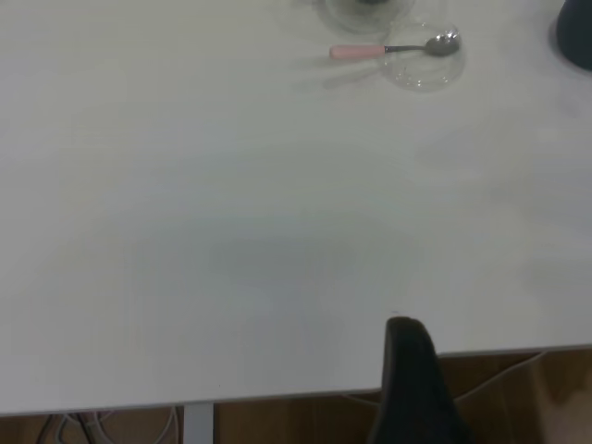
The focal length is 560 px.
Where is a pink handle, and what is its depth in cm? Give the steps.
Position in the image: (342, 51)
Edges: (329, 52), (384, 52)
Span in the image = 384 − 329 = 55 px
Physical span ≈ 5.6 cm
Depth = focal length × physical span ÷ span in the image = 560 × 5.6 ÷ 55 = 57.0 cm
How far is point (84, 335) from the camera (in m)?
0.461
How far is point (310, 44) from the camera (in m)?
0.590
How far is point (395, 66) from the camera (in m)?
0.576
